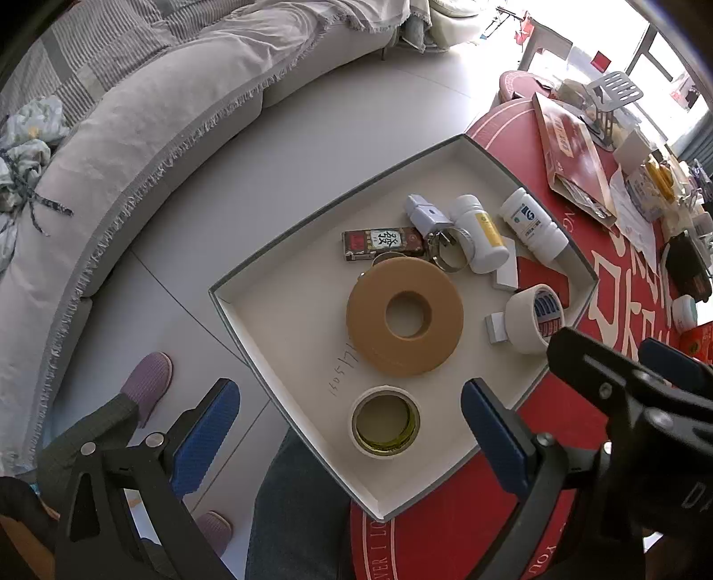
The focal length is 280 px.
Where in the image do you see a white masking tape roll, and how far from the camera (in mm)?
[533, 319], 167 mm

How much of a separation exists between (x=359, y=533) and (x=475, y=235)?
251 mm

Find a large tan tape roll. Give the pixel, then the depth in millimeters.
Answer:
(404, 317), 202 millimeters

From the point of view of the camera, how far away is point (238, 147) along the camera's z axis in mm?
842

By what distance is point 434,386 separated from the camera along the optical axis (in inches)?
7.49

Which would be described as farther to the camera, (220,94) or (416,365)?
(220,94)

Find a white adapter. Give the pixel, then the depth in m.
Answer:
(424, 212), 0.211 m

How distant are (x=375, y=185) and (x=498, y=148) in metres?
0.205

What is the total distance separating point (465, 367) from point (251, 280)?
182 millimetres

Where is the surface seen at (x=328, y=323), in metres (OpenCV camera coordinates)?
(-0.021, 0.026, 0.205)

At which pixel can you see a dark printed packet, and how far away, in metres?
(381,243), 0.217 metres

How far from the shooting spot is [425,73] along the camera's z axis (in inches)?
43.10

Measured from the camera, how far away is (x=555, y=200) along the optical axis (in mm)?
264

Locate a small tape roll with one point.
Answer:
[386,422]

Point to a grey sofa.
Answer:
[134,147]

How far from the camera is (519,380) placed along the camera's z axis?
0.625ft

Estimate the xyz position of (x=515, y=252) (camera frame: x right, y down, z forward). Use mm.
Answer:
(152, -38, 230)

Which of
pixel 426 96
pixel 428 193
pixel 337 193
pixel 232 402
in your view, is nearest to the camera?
pixel 232 402

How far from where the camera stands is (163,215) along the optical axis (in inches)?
29.20

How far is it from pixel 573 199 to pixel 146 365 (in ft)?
2.973

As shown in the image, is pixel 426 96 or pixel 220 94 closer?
pixel 220 94

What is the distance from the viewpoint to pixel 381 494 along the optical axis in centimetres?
16.3

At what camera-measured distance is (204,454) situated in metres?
0.071
